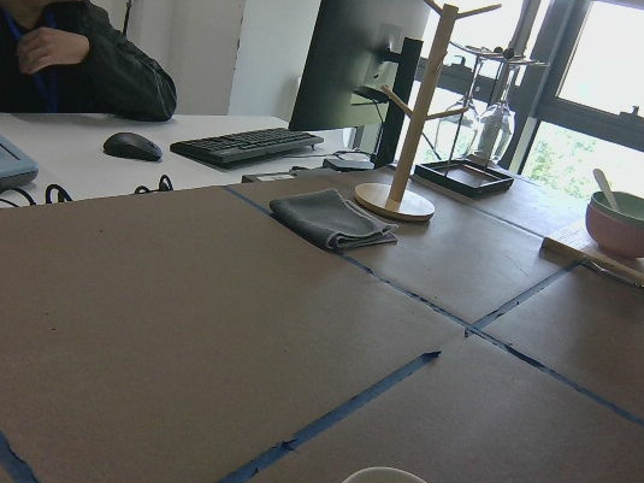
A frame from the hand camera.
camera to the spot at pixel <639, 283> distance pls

Its depth is about 75.9 cm.

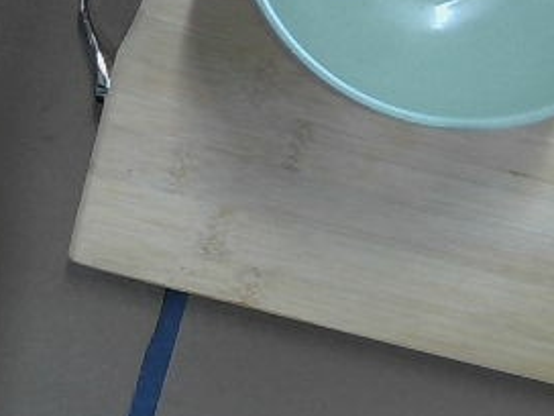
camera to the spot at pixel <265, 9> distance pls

Its depth is about 26.2 cm.

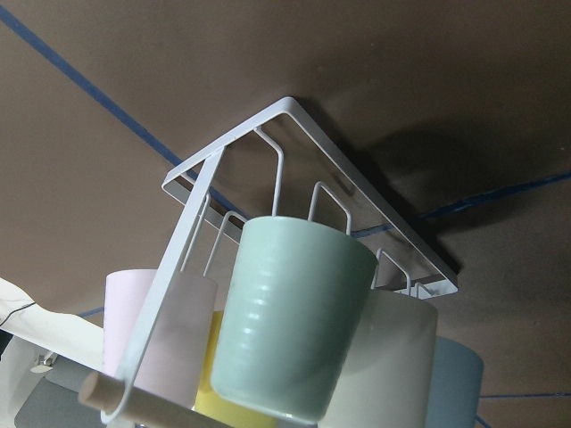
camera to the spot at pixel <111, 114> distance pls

Its depth is about 28.4 cm.

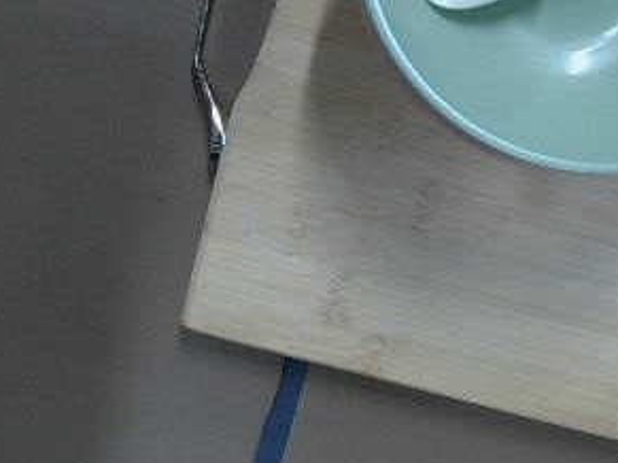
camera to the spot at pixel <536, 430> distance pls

Its depth is about 35.3 cm.

